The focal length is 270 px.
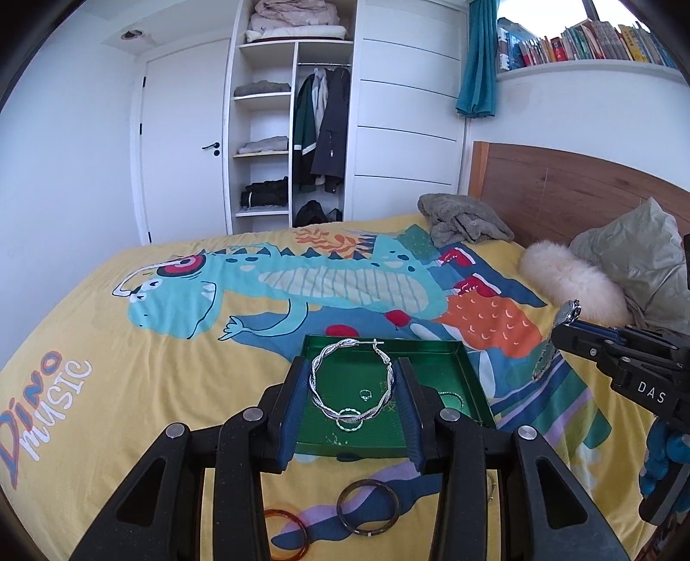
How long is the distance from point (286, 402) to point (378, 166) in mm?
1574

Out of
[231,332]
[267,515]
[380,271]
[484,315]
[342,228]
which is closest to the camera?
[267,515]

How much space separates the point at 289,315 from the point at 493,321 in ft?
1.505

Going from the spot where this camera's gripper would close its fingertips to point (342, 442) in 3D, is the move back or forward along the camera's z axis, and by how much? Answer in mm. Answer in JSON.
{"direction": "forward", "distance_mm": 195}

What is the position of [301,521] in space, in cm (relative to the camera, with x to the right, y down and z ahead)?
(-5.9, 26.8, 22.5)

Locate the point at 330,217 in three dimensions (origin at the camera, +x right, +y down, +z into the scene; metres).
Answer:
(-0.148, -0.542, 1.816)

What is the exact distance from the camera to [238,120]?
1.322 m

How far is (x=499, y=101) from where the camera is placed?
98.6 centimetres

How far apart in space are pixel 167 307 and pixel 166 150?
6.330ft

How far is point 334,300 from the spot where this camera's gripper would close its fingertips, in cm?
50.0

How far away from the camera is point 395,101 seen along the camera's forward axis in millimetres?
1235

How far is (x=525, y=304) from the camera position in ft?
1.698

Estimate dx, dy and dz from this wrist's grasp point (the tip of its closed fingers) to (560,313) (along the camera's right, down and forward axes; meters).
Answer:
(0.155, -0.021, 0.021)

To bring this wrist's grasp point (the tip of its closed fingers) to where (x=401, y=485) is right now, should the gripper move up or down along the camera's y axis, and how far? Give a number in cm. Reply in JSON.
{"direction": "down", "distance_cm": 20.9}

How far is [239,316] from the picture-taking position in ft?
1.831

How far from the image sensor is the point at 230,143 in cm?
126.9

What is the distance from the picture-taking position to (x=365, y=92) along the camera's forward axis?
3.907 feet

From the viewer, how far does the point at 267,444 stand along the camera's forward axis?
0.223ft

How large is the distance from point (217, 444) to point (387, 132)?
5.337 ft

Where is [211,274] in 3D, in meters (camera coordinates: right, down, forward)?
(-0.426, -0.061, 0.728)

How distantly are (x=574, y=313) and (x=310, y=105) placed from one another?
66.45 inches

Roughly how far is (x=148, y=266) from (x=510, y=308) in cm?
117.4

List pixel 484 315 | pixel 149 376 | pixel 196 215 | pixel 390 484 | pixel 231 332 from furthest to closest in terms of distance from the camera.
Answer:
1. pixel 196 215
2. pixel 484 315
3. pixel 231 332
4. pixel 149 376
5. pixel 390 484

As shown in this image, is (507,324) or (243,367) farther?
(507,324)

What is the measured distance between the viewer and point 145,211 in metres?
1.794

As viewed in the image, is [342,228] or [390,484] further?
[342,228]

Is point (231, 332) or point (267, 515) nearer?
point (267, 515)
